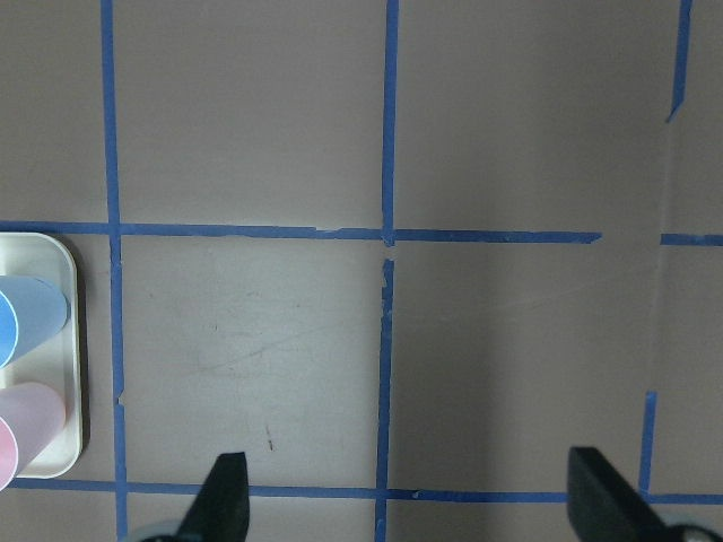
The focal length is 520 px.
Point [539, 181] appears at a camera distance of 45.2 centimetres.
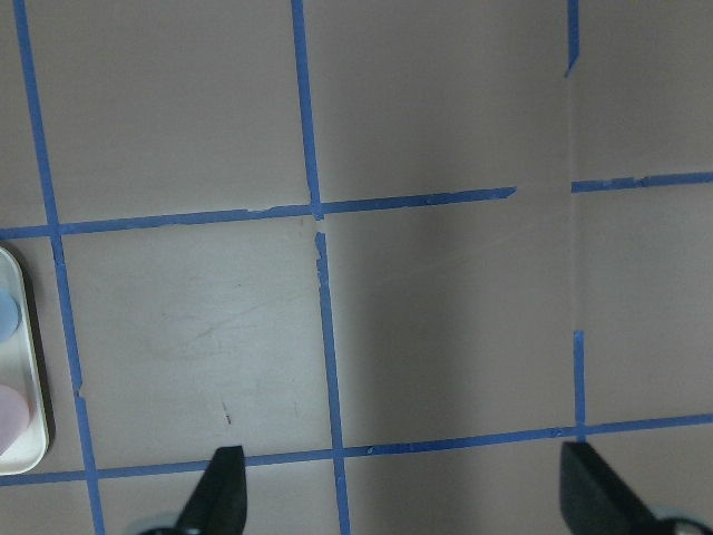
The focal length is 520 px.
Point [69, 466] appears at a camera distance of 50.0 centimetres.
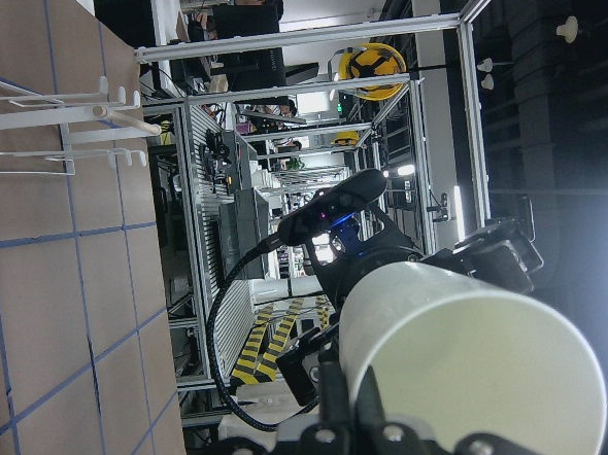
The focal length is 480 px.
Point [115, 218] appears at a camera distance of 106.7 centimetres.
